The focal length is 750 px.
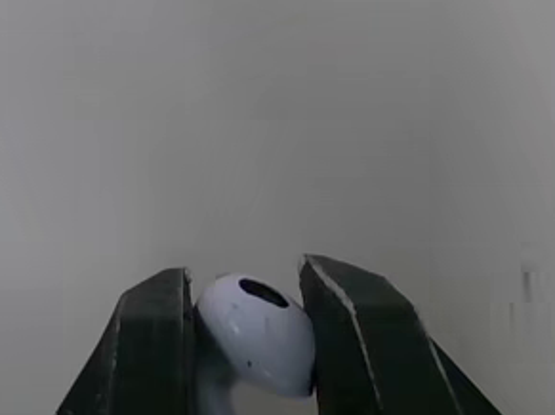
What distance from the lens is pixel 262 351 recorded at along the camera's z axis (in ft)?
0.285

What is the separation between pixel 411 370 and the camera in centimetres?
7.3

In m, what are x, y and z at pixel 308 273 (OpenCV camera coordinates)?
(0.004, 0.008, 0.095)

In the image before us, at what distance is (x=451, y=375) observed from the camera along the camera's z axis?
0.074m

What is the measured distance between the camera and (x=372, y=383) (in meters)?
0.071

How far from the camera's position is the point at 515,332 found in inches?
4.90

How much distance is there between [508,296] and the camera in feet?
0.408

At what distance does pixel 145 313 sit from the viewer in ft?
0.257

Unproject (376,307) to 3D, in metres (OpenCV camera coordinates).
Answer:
(0.010, 0.010, 0.079)

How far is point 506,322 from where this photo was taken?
12.4cm

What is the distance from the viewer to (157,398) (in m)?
0.068

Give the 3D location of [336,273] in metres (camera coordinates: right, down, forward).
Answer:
(0.007, 0.008, 0.091)
